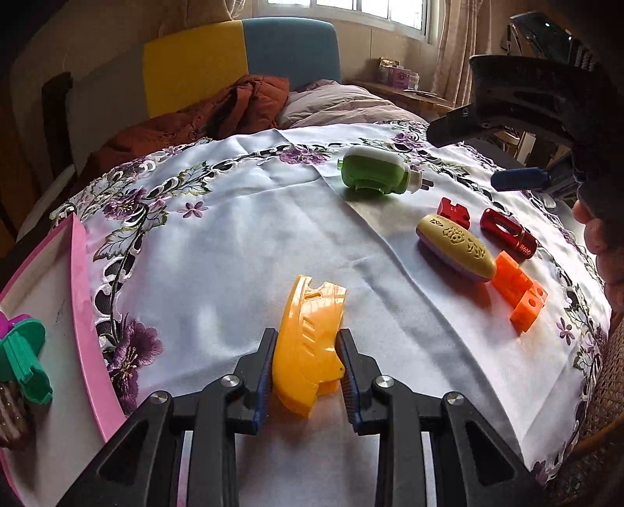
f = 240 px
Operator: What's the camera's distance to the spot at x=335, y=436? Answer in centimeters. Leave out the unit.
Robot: 9.2
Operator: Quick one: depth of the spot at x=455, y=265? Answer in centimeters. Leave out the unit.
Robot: 15.2
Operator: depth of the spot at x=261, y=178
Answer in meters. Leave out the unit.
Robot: 0.237
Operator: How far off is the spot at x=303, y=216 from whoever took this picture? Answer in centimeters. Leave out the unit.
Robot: 19.7
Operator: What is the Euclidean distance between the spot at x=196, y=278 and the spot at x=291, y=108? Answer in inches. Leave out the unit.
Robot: 22.9
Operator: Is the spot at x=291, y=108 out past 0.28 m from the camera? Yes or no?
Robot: yes
